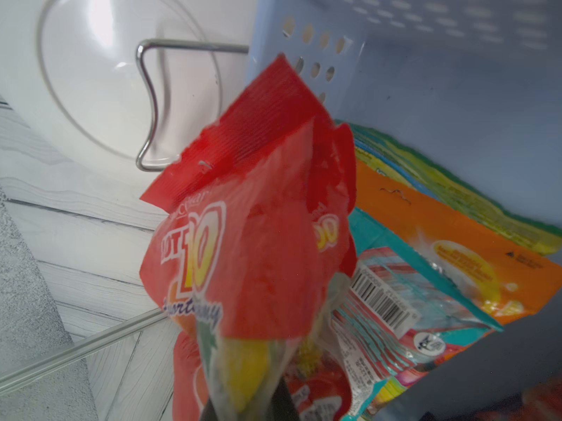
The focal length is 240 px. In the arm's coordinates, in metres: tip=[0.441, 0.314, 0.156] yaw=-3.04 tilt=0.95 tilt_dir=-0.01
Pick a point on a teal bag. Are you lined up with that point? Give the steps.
Teal bag: at (391, 302)
Spot straight below the gripper: (358, 289)
Offset right in the picture ≈ 0.016 m
Offset up in the picture ≈ 0.000 m
Picture right, in the arm's axes = (cos(yaw), sin(yaw)) = (cos(-3.04), sin(-3.04)) = (-0.995, -0.101)
Picture up, in the arm's axes = (-sin(yaw), cos(yaw)) = (0.101, -0.995)
Move = offset right · picture right + offset up · picture up = 0.016 · (-0.995, -0.101) + 0.000 · (0.101, -0.995) = (-0.016, -0.002) m
Target = tip + move = (0.441, 0.314) + (-0.016, -0.002) = (0.425, 0.312) m
Distance to move = √((-0.016)² + (-0.002)²) = 0.016 m
Lined up (within 0.02 m)? 0.016 < 0.02, so yes
